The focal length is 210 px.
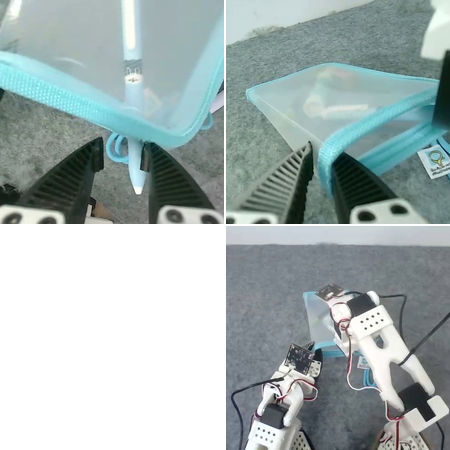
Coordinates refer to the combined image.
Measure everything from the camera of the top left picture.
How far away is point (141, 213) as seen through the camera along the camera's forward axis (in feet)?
0.90

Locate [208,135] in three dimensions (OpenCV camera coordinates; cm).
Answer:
(10.4, 2.5, 22.3)

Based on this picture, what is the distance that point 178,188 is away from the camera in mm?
92

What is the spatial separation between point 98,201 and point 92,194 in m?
0.01

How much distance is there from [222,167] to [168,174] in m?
0.17

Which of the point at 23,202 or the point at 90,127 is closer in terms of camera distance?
the point at 23,202

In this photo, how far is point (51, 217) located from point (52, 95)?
64 millimetres

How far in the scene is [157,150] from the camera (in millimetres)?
124

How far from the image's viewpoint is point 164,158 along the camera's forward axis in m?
0.12

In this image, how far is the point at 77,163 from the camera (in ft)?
0.35

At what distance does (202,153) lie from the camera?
232 mm

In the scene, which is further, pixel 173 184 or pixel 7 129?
pixel 7 129

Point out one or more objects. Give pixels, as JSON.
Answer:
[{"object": "white pen", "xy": [135, 180]}]

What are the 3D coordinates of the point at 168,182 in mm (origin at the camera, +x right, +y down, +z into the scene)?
(26, 32, 96)

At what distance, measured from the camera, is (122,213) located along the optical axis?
0.28m

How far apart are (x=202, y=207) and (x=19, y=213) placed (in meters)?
0.07

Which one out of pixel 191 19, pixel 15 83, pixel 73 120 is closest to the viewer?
pixel 15 83

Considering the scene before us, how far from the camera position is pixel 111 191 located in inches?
10.38
